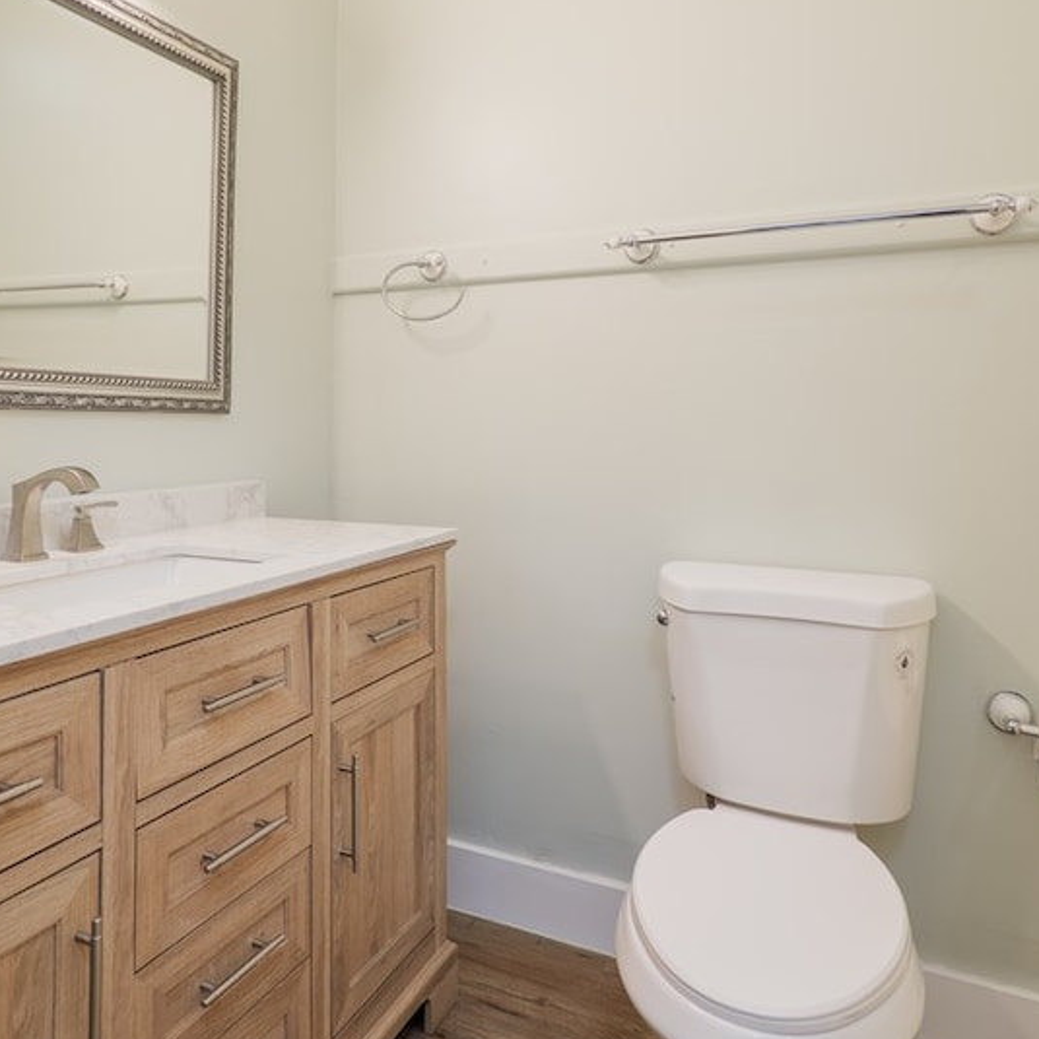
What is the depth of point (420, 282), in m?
1.944
